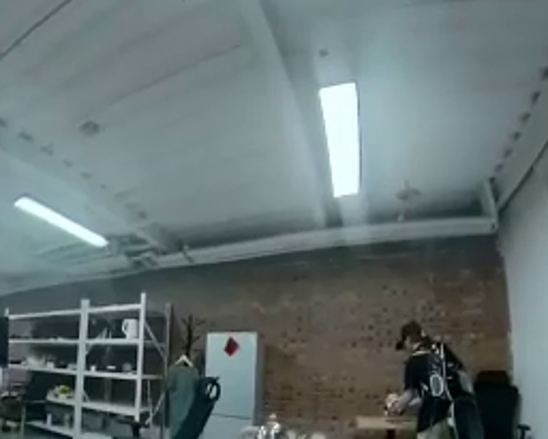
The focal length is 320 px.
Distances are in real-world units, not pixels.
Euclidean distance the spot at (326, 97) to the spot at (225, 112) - 0.8 metres
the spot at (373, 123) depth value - 2.6 metres
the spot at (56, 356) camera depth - 3.6 metres
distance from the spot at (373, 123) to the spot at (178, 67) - 1.4 metres
